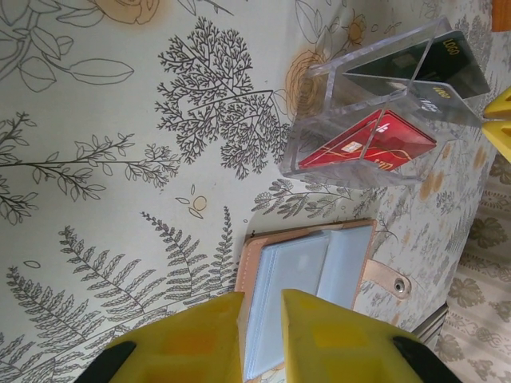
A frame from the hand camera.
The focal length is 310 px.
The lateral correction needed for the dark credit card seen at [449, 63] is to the right.
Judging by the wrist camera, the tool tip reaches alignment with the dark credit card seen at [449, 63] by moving up.
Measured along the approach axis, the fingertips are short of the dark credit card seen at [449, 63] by 0.100 m.
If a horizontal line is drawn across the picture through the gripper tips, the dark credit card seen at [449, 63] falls above it.
